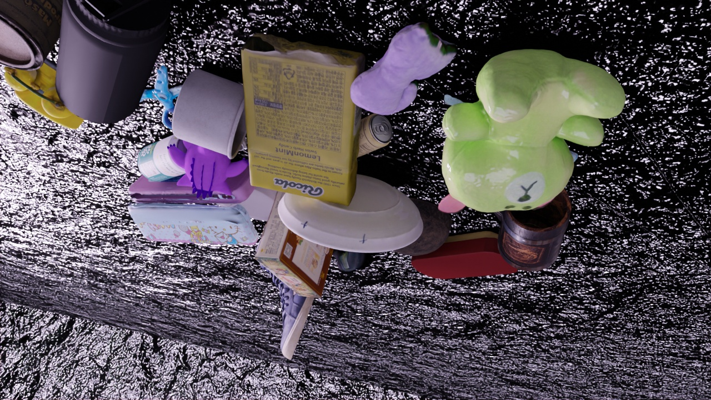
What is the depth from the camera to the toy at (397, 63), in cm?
46.7
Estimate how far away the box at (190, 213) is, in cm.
76.1
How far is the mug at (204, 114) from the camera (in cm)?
58.0
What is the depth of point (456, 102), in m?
0.53
